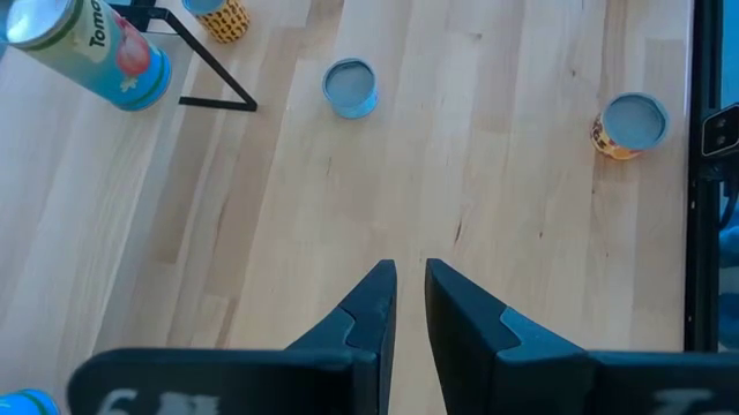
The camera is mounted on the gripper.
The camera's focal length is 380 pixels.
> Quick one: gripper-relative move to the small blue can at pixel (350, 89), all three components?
left: 0.038 meters, up: 0.040 meters, forward: 0.377 meters
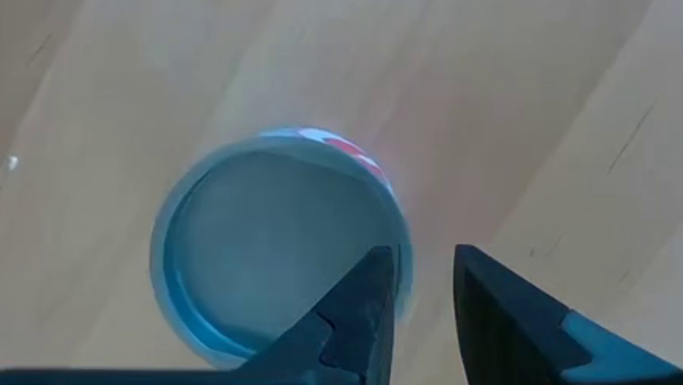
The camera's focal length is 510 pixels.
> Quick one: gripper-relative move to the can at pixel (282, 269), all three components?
left: 0.034 meters, down: 0.013 meters, forward: 0.022 meters
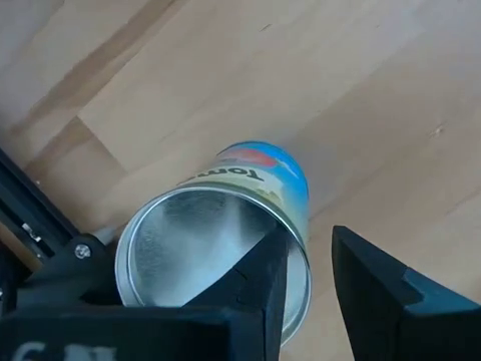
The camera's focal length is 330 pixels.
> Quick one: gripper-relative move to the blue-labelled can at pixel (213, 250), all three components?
left: 0.036 meters, down: 0.017 meters, forward: 0.021 meters
